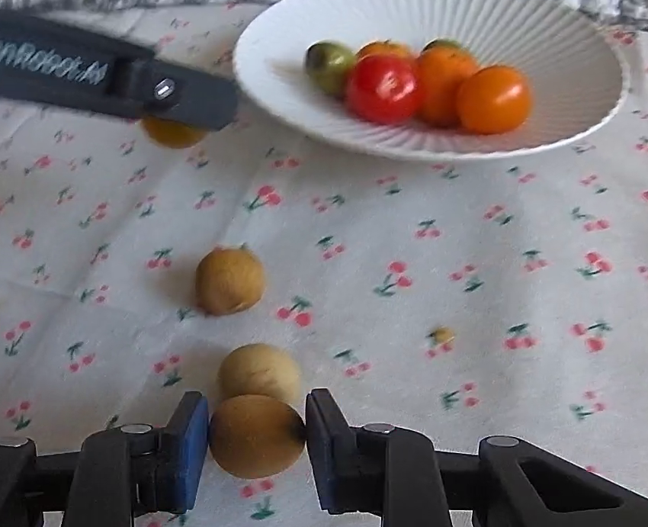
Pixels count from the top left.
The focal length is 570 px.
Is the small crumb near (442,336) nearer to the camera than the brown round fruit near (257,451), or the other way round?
the brown round fruit

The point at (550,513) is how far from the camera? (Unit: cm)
7 centimeters

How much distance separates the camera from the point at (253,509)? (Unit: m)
0.17 meters

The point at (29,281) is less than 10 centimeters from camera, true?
no

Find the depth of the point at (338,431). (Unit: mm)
107 millimeters

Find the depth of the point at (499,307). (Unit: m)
0.21 meters

